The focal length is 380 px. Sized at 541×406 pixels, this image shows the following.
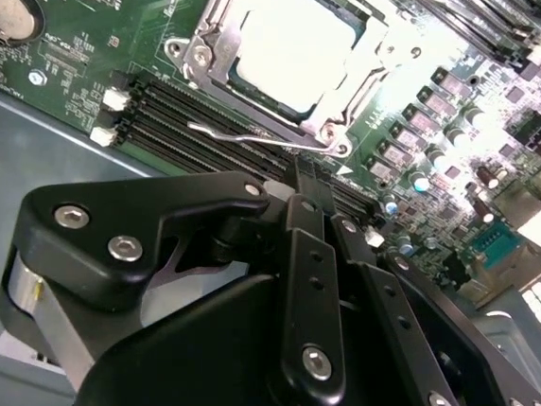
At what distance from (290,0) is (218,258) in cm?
11.0

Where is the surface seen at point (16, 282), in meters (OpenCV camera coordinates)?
(-0.051, 0.016, 0.075)

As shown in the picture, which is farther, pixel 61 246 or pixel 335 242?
pixel 335 242

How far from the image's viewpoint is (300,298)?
0.07m

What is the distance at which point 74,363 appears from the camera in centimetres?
6.6

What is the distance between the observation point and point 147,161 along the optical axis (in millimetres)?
201

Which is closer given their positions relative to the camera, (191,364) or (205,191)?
(191,364)

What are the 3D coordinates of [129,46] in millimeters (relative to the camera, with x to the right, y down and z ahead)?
(-65, -71, 172)

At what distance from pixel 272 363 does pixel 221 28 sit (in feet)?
0.47

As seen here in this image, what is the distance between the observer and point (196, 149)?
195 millimetres

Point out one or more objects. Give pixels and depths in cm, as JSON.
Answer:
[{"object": "CPU socket", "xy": [340, 94], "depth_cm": 17.3}, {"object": "motherboard", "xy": [61, 37], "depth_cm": 17.1}]

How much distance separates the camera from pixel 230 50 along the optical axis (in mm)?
164

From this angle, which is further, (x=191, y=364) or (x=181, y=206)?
(x=181, y=206)

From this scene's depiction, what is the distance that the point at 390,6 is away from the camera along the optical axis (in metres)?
0.16

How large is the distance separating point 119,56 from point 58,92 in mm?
39

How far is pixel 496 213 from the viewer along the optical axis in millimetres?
210

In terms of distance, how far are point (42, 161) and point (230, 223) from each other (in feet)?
0.42

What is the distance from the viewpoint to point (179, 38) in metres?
0.17
